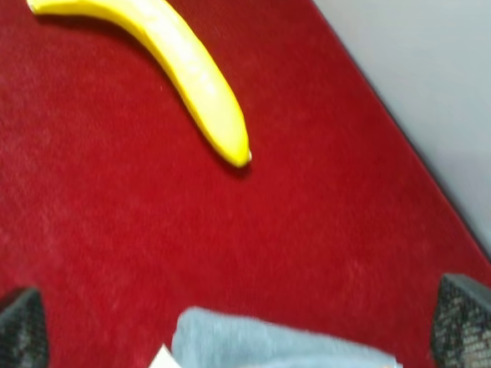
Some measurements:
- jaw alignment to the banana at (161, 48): 1.8 inches left, then 1.2 inches up.
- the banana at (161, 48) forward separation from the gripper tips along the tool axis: 10.1 inches.
